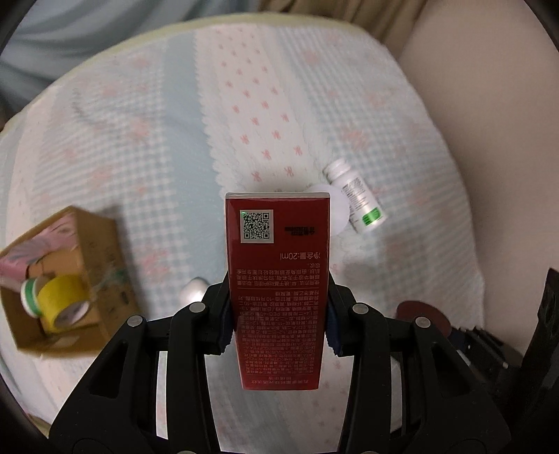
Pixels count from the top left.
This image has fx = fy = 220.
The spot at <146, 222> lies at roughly twenty-five centimetres from the camera.
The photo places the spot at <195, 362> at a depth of five centimetres.
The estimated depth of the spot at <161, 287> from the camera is twenty-three centimetres.
